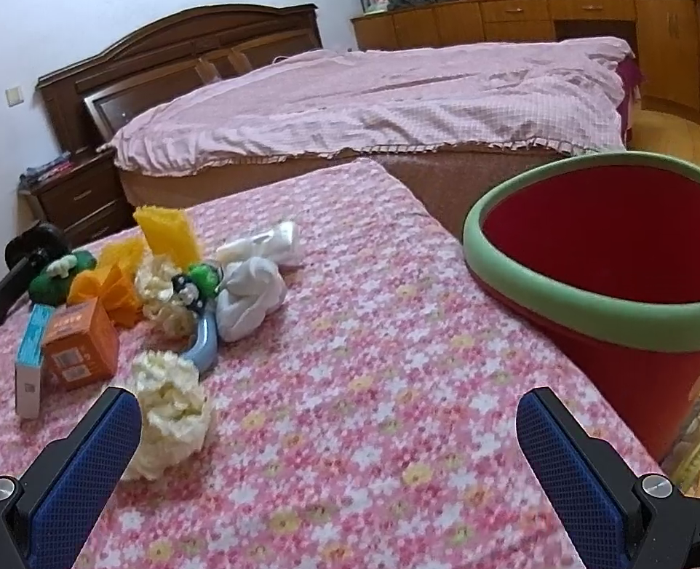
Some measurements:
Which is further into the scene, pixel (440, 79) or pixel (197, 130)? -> Of the pair pixel (440, 79) and pixel (197, 130), the one farther out is pixel (197, 130).
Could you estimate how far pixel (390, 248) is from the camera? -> The depth at pixel (390, 248) is 14.0 inches.
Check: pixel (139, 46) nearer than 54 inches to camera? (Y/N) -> N.
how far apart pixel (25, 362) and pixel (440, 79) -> As the crow flies, pixel (25, 362) to pixel (440, 79) is 53.6 inches.
